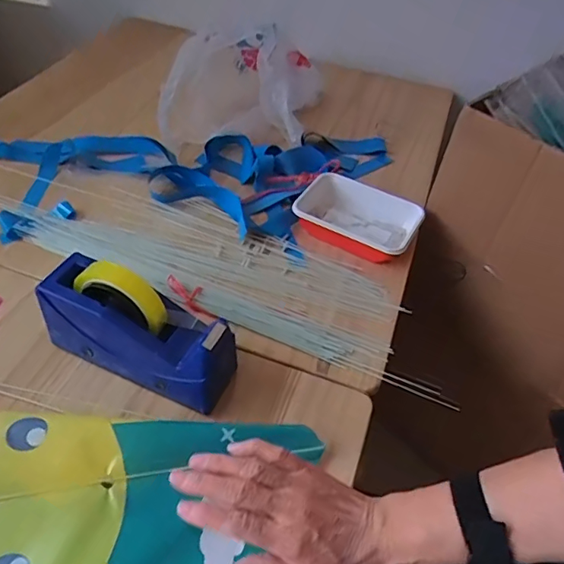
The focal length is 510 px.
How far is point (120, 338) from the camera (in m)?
0.495
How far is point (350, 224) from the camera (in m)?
0.708
